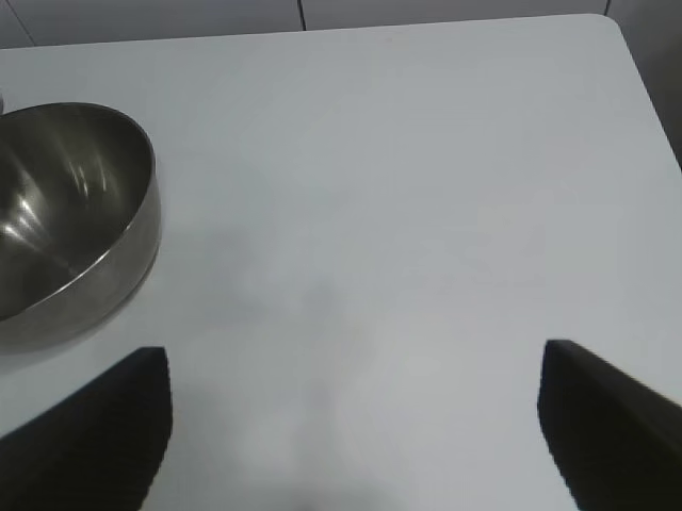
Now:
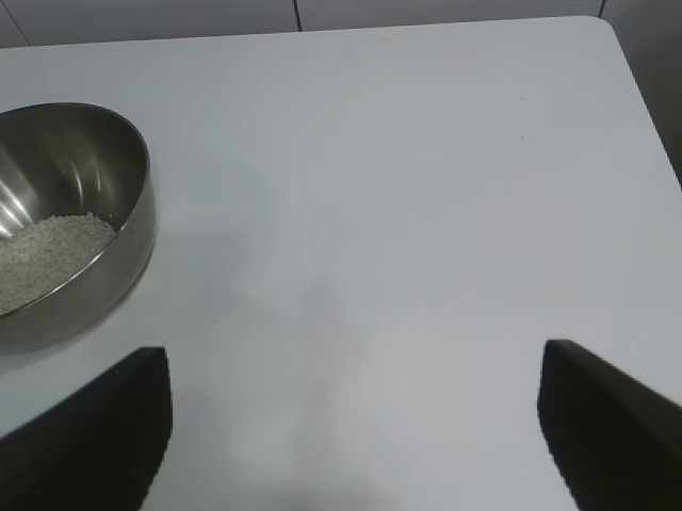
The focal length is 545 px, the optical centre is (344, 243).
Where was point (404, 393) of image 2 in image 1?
[407, 392]
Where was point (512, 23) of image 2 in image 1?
[516, 22]
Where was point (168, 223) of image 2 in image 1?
[173, 222]
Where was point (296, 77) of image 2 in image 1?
[301, 76]
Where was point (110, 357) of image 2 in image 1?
[115, 356]
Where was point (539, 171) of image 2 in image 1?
[544, 170]
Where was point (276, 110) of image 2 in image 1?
[280, 109]
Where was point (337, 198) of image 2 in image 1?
[341, 197]
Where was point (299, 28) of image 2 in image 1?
[304, 27]
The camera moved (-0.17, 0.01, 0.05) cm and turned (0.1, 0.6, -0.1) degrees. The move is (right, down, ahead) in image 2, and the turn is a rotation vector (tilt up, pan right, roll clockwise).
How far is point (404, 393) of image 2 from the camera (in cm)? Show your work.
Match in image 1: (407, 392)
Lens distortion: small
Corrected for the turn = (407, 392) rotated by (-0.1, -0.6, 0.1) degrees = (401, 393)
Disparity in x = 401 - 404 = -3 px, too small to triangulate
Depth by eye ≈ 34.8 cm
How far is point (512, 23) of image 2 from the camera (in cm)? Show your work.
Match in image 1: (516, 22)
Lens distortion: small
Corrected for the turn = (516, 22) rotated by (-0.1, -0.6, 0.1) degrees = (510, 24)
Disparity in x = 510 - 512 = -2 px, too small to triangulate
Depth by eye ≈ 62.3 cm
